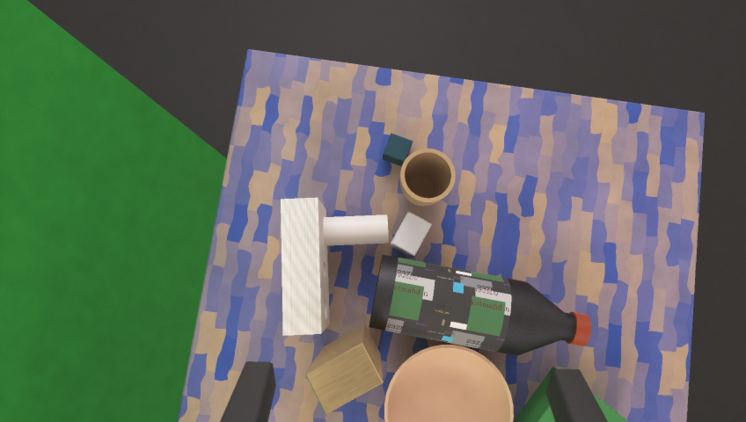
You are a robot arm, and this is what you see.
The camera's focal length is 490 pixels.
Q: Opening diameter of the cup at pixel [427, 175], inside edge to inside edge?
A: 4.2 centimeters
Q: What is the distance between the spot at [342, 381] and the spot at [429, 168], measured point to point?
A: 22.5 centimeters
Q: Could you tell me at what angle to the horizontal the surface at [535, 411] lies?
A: 90°
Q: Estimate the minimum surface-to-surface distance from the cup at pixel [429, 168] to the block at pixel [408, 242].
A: 0.9 centimeters
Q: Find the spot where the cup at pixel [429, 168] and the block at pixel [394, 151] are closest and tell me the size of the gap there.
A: 0.9 centimeters
